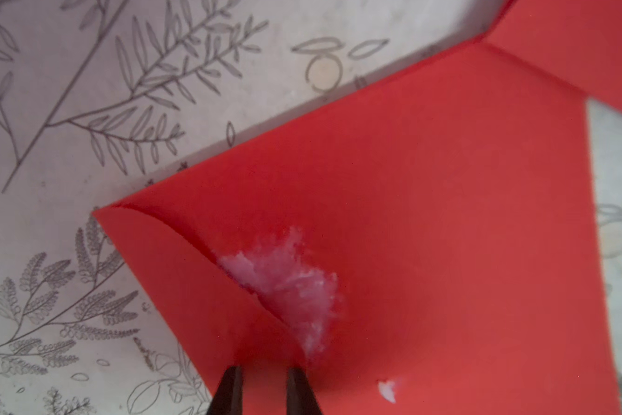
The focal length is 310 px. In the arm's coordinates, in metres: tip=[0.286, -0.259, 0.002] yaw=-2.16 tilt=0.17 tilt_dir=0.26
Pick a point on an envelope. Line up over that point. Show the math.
Envelope: at (418, 195)
Where the gripper would land: (272, 378)
Error right in the image ≈ 0.032 m
Error up in the image ≈ 0.058 m
Image right, in the arm's axes = (cos(yaw), sin(yaw)) = (cos(-2.16), sin(-2.16)) = (-0.556, -0.831)
Image up, in the arm's axes = (-sin(yaw), cos(yaw)) = (0.831, -0.556)
Move = error right · image right + error up · image up = 0.032 · (-0.556, -0.831) + 0.058 · (0.831, -0.556) = (0.030, -0.059) m
Goal = tip + move = (0.286, -0.259) + (0.030, -0.059) = (0.316, -0.318) m
Distance to move = √(0.030² + (-0.059)²) = 0.066 m
Lined up already (within 0.02 m)? 0.066 ≥ 0.02, so no
